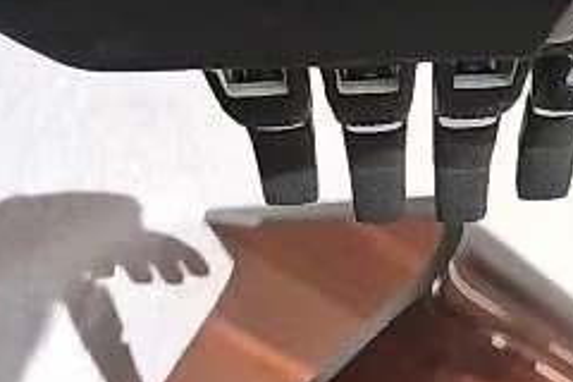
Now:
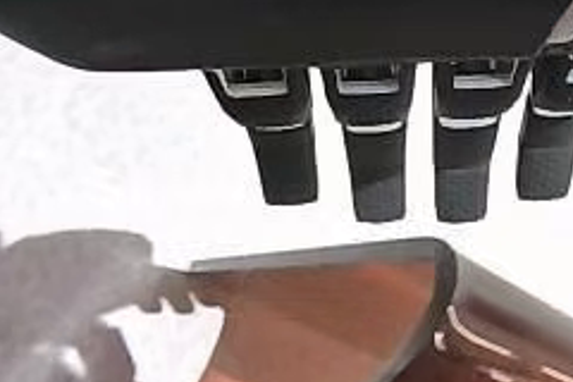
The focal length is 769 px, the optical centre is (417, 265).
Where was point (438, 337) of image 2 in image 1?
[440, 283]
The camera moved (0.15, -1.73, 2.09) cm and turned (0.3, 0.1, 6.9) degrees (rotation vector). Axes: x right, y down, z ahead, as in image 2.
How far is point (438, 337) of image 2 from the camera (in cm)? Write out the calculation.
Match in image 1: (440, 283)
Lens distortion: small
Without the rotation = (440, 283) rotated by (-0.3, -0.1, -6.9) degrees = (441, 284)
Parallax in y = 284 - 337 = -53 px
Pixels from centre = 284 - 265 = 19 px
Depth = (focal length * move down - pixels from centre * move ahead) / parallax = (769 * (-1.73) - 19 * 2.09) / (-53) = (-1330.37 - 39.71) / (-53) = -1370.08 / (-53) = 25.9 cm
